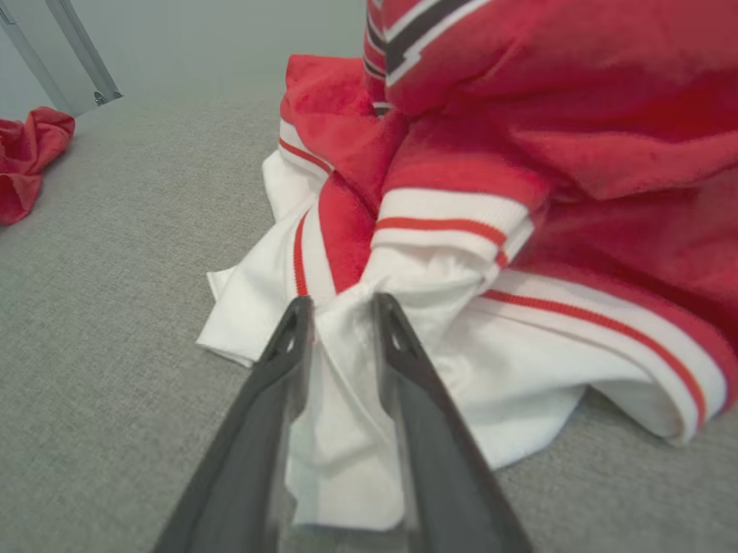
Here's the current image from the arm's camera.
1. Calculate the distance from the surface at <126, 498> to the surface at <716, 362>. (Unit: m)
They're about 0.170 m apart.
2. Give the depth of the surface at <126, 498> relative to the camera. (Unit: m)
0.114 m, roughly.
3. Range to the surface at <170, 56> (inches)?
It's roughly 27.9 in from the lens.
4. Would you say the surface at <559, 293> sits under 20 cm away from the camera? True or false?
true
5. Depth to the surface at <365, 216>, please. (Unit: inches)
Maybe 4.8 in.
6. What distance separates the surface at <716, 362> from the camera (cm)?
I'd estimate 9.7 cm.
